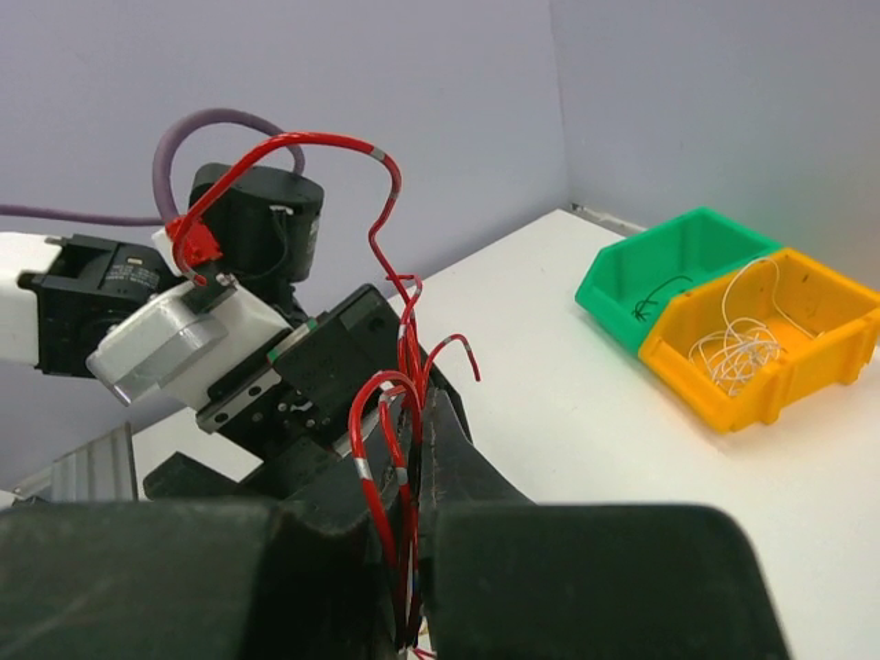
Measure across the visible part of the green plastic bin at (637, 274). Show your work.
Actual size ≈ 18.3 cm
Edge pixels: (597, 318), (730, 220)
Size in the image = sqrt((730 - 597)^2 + (318 - 220)^2) = 165 px
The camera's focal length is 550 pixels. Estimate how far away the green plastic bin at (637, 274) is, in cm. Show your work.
Depth = focal length * actual size / size in the image = 550 * 18.3 / 165 = 61.0 cm
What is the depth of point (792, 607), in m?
0.369
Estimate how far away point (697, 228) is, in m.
0.633
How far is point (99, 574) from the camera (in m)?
0.031
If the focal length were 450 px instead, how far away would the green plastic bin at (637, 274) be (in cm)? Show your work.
Depth = focal length * actual size / size in the image = 450 * 18.3 / 165 = 49.9 cm
